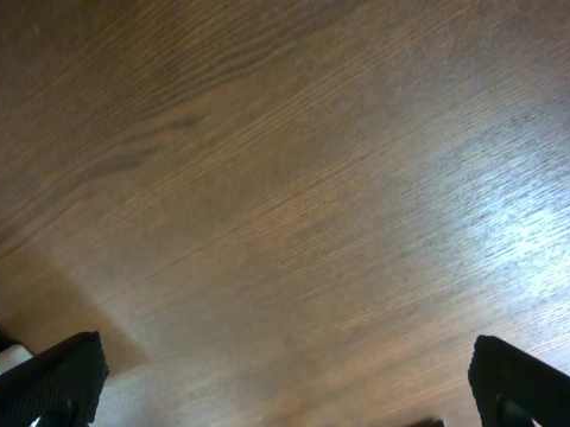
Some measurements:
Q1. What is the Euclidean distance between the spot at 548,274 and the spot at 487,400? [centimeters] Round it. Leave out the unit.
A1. 23

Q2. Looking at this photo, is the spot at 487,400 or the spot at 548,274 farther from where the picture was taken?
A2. spot at 548,274

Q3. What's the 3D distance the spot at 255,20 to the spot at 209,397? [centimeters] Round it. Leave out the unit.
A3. 31

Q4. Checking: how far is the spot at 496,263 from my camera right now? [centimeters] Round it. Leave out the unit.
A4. 27

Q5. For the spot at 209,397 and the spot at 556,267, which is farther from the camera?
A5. spot at 209,397

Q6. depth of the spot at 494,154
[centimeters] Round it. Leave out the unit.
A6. 24

